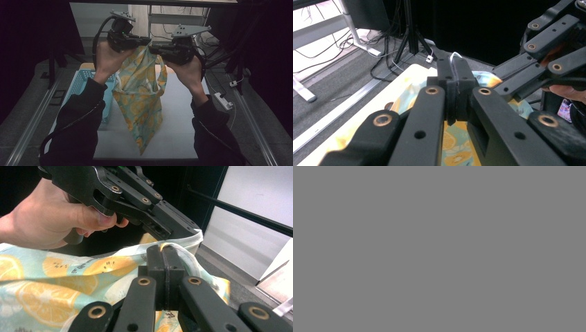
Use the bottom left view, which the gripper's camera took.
Need depth of point x=207, y=296 from the camera. Measure in cm. Number only.

6.1

At what distance from the camera does point x=196, y=285 appear (cm)? Number only.

6.8

Let me know the depth of point x=206, y=263. Measure in cm. Number only.

175.0

Verify: point x=252, y=295 has smaller depth from the camera than point x=277, y=207. Return a boolean.

false

Is point x=133, y=201 at less than 5cm from the camera? Return a boolean.

false

how far away is point x=165, y=275 from the camera in this shot
Measure in cm. Number only.

8.1

Give the 3D distance separating point x=133, y=201 and point x=207, y=296. Measure in cm. Number only.

7.7

